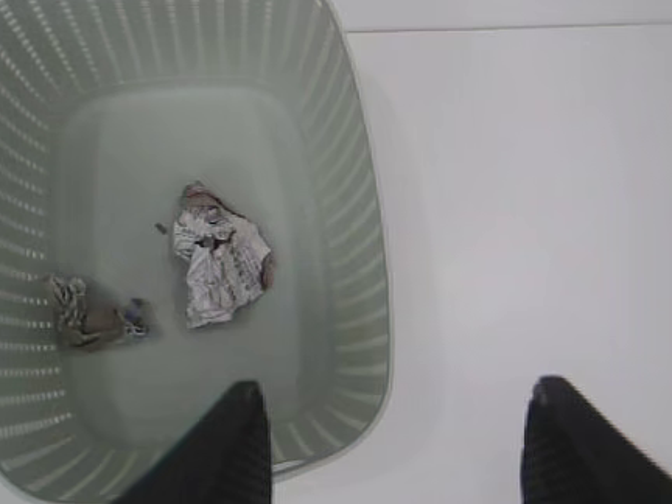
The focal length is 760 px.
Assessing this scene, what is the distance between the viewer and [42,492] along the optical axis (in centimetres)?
28.0

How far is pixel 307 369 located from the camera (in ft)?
1.257

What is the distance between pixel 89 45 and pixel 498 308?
0.238 meters

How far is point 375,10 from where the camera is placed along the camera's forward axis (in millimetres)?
429

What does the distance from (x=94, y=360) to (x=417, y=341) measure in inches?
6.18

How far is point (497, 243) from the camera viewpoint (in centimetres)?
41.0

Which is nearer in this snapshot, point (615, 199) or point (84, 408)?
point (84, 408)

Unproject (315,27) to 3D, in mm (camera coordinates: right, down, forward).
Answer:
(-9, -101, 342)

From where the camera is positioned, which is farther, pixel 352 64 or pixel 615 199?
pixel 615 199

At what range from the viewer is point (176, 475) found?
3.56 inches

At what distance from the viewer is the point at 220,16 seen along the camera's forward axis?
35.5 cm

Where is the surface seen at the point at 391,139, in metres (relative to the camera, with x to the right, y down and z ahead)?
(0.030, -0.062, 0.416)

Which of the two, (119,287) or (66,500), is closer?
(66,500)

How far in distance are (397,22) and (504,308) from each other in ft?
0.563

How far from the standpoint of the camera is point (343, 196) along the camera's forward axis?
363mm

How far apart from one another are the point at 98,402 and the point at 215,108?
0.513ft

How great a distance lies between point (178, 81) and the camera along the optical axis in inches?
15.69

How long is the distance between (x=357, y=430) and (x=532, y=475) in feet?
0.645

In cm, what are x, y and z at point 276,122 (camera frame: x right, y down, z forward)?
(-3.1, -6.9, 40.6)

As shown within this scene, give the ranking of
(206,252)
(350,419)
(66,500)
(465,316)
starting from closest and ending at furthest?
(66,500)
(350,419)
(206,252)
(465,316)

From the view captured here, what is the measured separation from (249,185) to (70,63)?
0.100m

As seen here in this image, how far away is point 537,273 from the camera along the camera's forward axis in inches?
16.09

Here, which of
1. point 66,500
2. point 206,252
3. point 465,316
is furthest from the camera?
point 465,316
